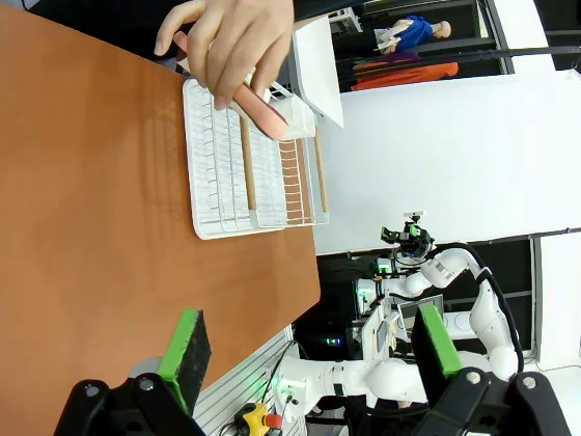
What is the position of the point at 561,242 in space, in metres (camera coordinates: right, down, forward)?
(2.586, 0.244, 2.940)

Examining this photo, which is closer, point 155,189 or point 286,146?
point 155,189

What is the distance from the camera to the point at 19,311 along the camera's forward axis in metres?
0.335

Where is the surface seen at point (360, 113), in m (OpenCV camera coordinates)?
(0.360, -0.540, 1.876)

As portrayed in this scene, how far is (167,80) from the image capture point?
631 millimetres

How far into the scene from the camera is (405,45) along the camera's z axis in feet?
11.594

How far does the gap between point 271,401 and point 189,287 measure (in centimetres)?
58.3

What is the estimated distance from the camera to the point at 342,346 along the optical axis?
7.072ft

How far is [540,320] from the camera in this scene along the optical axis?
306.5 cm

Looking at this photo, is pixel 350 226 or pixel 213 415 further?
pixel 350 226

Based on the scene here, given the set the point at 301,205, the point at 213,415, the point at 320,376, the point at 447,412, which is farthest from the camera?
the point at 301,205

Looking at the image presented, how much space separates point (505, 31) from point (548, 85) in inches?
85.09

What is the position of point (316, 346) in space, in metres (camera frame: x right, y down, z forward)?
(0.158, 0.787, 2.221)

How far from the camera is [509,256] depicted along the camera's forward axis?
329.9 centimetres

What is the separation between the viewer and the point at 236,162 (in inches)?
32.65

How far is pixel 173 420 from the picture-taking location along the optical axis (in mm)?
78

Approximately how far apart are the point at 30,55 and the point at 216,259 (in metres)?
0.494

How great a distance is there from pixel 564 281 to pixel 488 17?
2.970m

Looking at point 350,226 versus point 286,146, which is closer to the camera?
point 286,146

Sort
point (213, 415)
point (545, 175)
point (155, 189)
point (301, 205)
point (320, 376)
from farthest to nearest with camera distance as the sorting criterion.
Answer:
point (545, 175)
point (301, 205)
point (320, 376)
point (213, 415)
point (155, 189)

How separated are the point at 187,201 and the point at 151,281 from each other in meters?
0.170

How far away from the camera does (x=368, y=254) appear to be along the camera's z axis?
87.04 inches

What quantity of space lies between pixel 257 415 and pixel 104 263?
60.2 cm
